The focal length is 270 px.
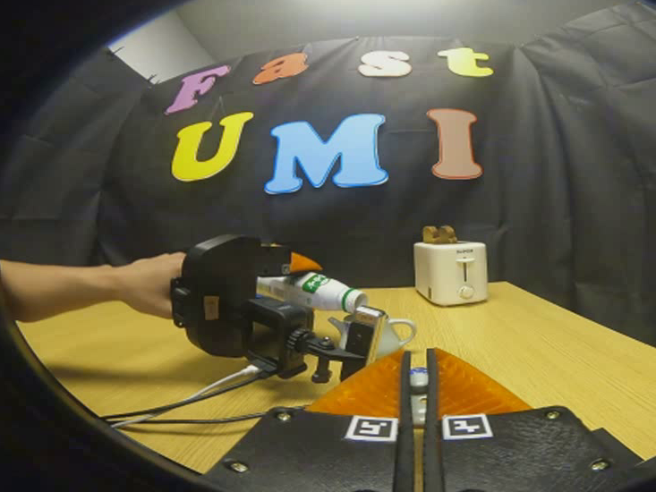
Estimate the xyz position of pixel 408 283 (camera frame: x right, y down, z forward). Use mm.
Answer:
(232, 122, 759)

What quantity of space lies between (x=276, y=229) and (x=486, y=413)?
0.803 meters

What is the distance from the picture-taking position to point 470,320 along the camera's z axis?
0.416m

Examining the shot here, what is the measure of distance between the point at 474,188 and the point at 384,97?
45.5 cm

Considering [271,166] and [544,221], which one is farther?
[271,166]

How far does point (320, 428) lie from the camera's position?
2.48 inches

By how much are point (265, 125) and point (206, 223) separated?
0.430m

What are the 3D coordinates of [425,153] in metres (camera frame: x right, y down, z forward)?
(0.272, -0.319, 0.727)

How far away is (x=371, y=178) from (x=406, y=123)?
9.26 inches

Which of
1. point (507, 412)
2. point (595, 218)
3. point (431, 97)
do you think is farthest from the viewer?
point (431, 97)

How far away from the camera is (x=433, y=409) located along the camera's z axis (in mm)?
72

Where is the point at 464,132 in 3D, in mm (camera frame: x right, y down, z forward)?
(394, -416, 698)

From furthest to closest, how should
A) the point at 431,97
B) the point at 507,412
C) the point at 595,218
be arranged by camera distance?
the point at 431,97, the point at 595,218, the point at 507,412

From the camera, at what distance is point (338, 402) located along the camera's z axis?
3.37 inches

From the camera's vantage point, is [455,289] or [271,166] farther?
[271,166]

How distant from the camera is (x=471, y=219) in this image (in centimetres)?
70.8

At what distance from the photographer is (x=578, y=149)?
487 millimetres

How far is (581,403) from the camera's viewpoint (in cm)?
11.3

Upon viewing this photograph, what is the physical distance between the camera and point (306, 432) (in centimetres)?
6.1

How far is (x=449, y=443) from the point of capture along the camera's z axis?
1.86 inches

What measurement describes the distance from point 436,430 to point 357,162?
0.789 m

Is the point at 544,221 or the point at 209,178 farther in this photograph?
the point at 209,178

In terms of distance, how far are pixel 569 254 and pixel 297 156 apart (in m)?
0.888
